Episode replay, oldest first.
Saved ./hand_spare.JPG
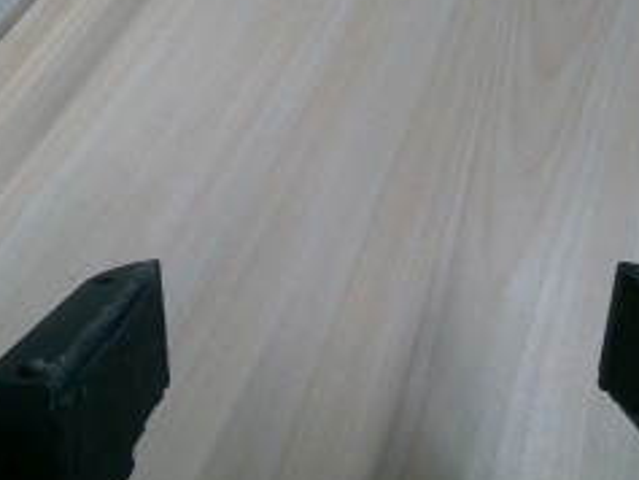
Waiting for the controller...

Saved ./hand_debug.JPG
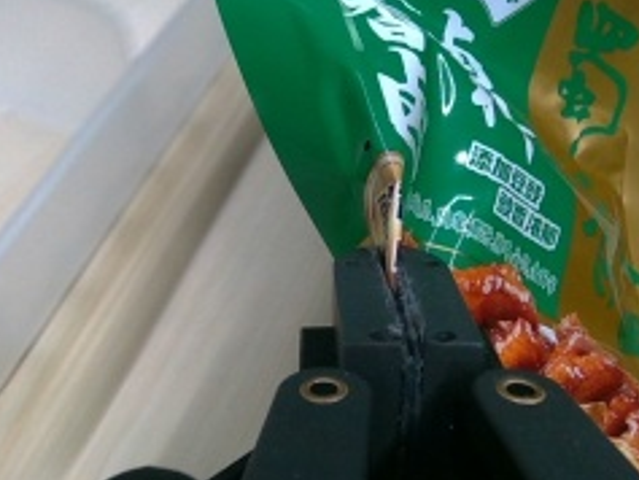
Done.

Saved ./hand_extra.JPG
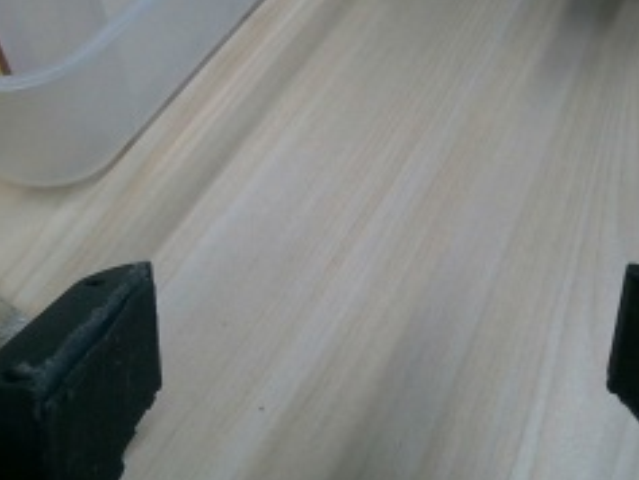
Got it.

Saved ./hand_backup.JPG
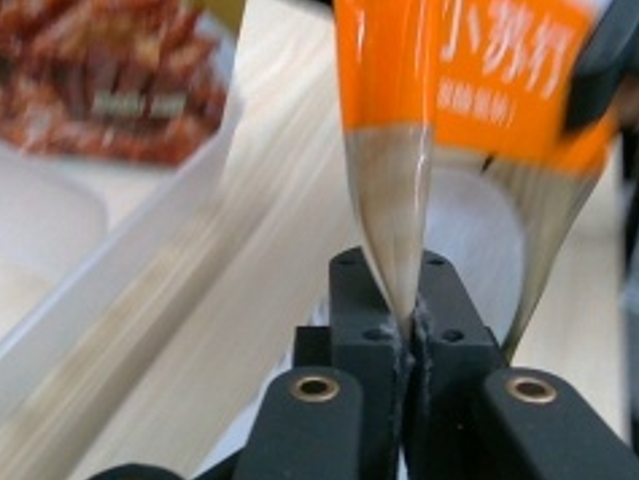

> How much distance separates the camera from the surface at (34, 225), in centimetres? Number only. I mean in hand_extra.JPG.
17.2
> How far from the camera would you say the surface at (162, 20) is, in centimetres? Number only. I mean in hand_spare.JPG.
18.8
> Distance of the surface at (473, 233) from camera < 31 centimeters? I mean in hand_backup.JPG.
Yes.
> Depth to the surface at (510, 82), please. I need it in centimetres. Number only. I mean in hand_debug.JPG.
16.4
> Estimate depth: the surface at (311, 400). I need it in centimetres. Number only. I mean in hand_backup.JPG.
6.8
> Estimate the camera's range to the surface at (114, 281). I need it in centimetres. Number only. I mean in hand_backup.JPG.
23.1
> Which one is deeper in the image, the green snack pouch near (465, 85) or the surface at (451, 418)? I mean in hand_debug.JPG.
green snack pouch near (465, 85)
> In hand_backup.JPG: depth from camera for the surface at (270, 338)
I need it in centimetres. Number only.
25.3
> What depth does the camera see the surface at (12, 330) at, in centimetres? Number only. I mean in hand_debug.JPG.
15.2
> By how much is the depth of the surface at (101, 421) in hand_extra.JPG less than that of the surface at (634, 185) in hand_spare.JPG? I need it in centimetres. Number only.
10.3
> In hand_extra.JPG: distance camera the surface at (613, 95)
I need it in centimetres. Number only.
22.5
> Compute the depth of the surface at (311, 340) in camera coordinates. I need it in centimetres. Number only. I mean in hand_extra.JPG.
16.1
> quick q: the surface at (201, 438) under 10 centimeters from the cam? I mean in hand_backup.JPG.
No.
